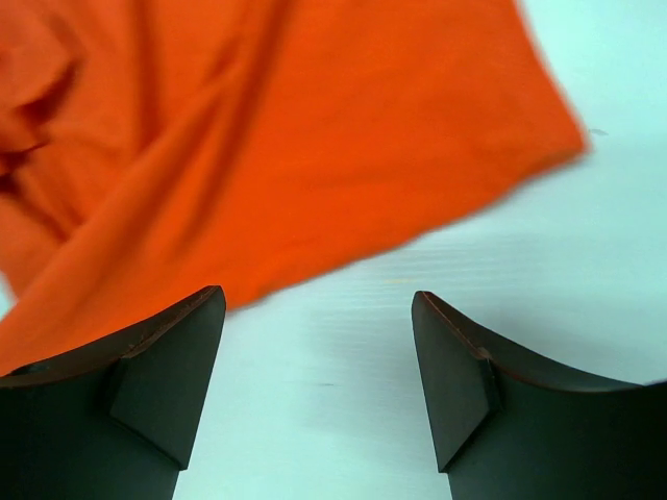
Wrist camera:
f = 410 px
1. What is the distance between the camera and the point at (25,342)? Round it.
~12 inches
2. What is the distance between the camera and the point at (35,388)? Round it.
~2 inches
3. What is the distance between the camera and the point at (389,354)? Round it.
~10 inches
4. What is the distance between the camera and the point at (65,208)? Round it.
~13 inches
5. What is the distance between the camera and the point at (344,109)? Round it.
~10 inches
